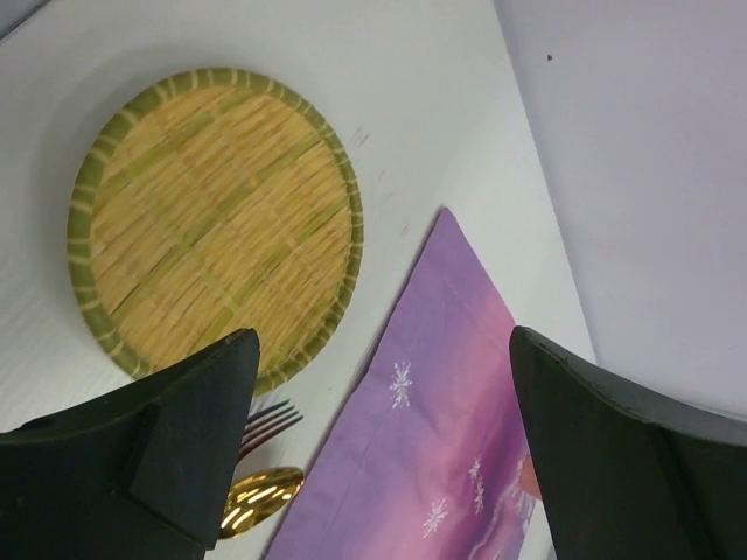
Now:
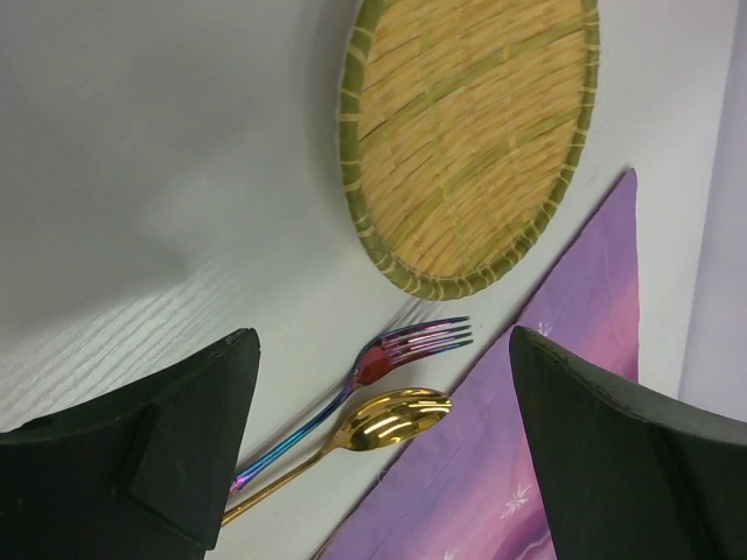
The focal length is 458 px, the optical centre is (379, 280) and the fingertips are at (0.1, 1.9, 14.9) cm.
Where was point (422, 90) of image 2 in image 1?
[172, 244]
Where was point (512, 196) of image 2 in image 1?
[309, 284]
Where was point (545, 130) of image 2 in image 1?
[321, 222]
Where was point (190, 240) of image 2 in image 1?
out of view
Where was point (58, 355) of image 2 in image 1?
out of view
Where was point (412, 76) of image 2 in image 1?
[156, 239]
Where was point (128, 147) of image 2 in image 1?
out of view
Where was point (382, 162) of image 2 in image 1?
[148, 316]
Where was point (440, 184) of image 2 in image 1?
[225, 304]
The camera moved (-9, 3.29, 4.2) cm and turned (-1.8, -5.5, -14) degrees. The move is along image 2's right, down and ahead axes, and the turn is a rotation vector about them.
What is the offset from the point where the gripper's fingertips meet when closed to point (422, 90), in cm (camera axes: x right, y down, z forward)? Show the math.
Match in image 1: (172, 244)
Lens distortion: small
Without the rotation = (172, 244) rotated by (1.8, 5.5, 14) degrees = (238, 189)
Disparity in x = 238 − 422 = -184 px
Pixels from centre = 238 − 379 = -141 px
Depth = (focal length × move right − pixels from centre × move ahead) ÷ disparity = (458 × (-9) − (-141) × 4.2) ÷ (-184) = (-4122 − (-592.2)) ÷ (-184) = -3529.8 ÷ (-184) = 19.2 cm
Right of the camera = (x − centre x) × depth ÷ focal length = (422 − 379) × 19.2 ÷ 458 = 1.8 cm
Down from the camera = (y − centre y) × depth ÷ focal length = (90 − 280) × 19.2 ÷ 458 = -8.0 cm
From the fingertips = (right, down, depth) − fingertips = (1.8, -8.0, 19.2) − (0.1, 1.9, 14.9) = (1.7, -9.9, 4.3) cm
Between the fingers? no
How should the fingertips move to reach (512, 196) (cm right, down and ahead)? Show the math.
Match in image 1: (309, 284)
Lens distortion: small
Without the rotation = (309, 284) rotated by (1.8, 5.5, 14) degrees = (356, 258)
Disparity in x = 356 − 512 = -156 px
Pixels from centre = 356 − 379 = -23 px
Depth = (focal length × move right − pixels from centre × move ahead) ÷ disparity = (458 × (-9) − (-23) × 4.2) ÷ (-156) = (-4122 − (-96.6)) ÷ (-156) = -4025.4 ÷ (-156) = 25.8 cm
Right of the camera = (x − centre x) × depth ÷ focal length = (512 − 379) × 25.8 ÷ 458 = 7.5 cm
Down from the camera = (y − centre y) × depth ÷ focal length = (196 − 280) × 25.8 ÷ 458 = -4.7 cm
From the fingertips = (right, down, depth) − fingertips = (7.5, -4.7, 25.8) − (0.1, 1.9, 14.9) = (7.4, -6.6, 10.9) cm
Between the fingers? no
